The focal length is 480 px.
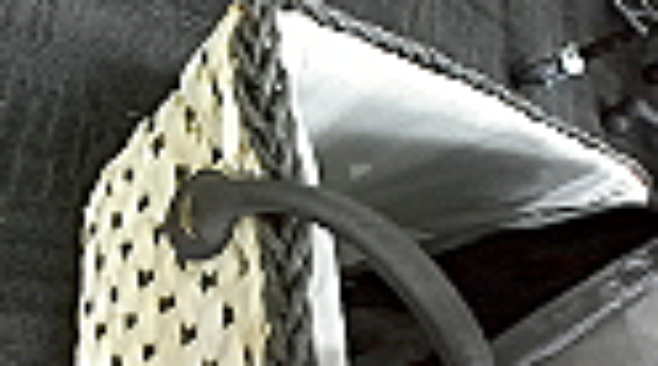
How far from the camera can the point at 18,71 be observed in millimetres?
334

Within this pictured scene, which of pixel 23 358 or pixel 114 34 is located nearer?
pixel 23 358

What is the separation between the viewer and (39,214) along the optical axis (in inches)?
12.61

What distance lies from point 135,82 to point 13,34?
0.257ft

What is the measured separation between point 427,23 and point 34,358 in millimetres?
576

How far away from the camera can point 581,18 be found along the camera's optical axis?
1050 mm

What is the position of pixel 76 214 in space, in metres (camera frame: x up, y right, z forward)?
(-0.022, -0.170, 0.334)

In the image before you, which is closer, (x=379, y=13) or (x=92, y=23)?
(x=92, y=23)

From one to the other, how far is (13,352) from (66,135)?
0.143 meters

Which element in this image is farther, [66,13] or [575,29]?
[575,29]

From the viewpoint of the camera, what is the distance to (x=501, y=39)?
782 mm

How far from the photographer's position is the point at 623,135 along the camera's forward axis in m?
1.045

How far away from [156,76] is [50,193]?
0.122m

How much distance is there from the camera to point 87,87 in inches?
14.12

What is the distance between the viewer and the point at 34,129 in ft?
1.087

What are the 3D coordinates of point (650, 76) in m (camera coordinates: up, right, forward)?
(0.282, 0.848, 1.206)

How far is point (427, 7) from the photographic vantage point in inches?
26.12
